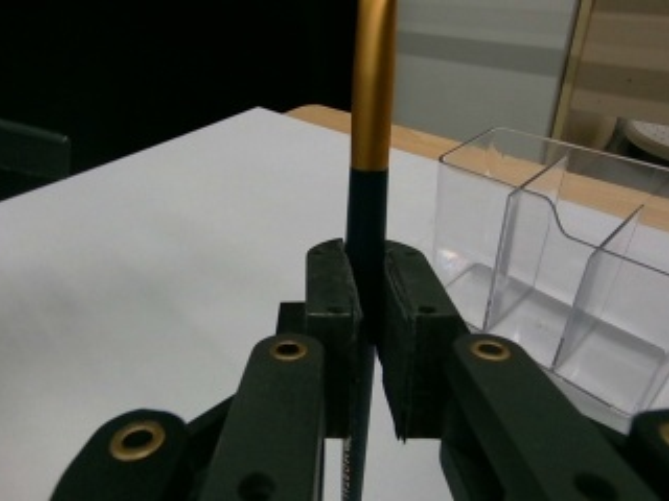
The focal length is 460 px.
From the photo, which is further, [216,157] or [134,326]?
[216,157]

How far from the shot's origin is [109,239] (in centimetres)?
38.1

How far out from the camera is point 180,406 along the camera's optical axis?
0.795 ft

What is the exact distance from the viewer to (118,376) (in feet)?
0.854

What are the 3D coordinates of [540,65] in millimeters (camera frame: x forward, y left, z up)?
(1313, -589, 531)

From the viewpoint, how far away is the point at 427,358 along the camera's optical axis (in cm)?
7.7

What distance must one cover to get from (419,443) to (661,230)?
0.521 ft

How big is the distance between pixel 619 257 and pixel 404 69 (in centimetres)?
155.1

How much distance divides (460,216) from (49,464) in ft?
0.799

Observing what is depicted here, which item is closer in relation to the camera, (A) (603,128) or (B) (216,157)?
(B) (216,157)

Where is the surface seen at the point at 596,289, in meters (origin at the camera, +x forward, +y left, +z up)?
(0.204, -0.116, -0.017)

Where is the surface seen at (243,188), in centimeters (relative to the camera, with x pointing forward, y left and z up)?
(44.2, 8.9, 6.0)

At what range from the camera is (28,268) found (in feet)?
1.158

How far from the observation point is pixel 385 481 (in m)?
0.204

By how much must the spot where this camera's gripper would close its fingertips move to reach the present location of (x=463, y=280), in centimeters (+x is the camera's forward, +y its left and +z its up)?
(15.3, -6.9, -1.1)

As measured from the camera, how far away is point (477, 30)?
137.8cm

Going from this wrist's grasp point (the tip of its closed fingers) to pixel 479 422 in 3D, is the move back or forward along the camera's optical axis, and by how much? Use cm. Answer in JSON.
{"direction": "back", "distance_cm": 5.3}

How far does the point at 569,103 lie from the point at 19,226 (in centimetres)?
138.7

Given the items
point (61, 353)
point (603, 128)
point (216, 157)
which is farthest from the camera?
point (603, 128)

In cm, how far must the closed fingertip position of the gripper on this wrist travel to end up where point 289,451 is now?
6.5

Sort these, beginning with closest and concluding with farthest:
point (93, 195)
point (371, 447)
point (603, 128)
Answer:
point (371, 447) < point (93, 195) < point (603, 128)

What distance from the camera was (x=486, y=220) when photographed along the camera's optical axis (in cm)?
23.3

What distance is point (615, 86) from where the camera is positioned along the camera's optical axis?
1224 millimetres

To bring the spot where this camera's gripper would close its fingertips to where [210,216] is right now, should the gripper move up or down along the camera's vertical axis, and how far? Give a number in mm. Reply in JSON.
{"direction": "up", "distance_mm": 37}

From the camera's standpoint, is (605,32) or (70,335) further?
(605,32)

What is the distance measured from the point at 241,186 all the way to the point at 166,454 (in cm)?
40.8

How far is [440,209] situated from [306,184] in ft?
0.681
